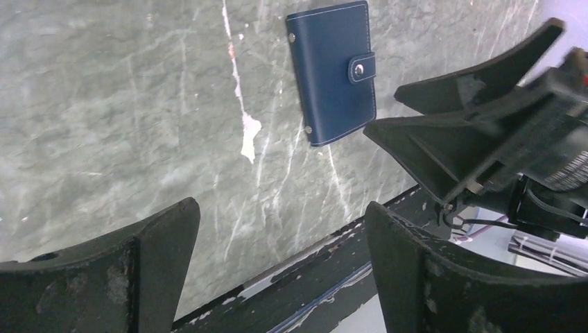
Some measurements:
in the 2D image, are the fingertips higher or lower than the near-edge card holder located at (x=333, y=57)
lower

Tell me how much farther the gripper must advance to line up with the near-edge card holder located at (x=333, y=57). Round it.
14cm

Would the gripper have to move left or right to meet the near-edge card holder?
right

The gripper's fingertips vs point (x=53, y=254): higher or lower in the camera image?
higher

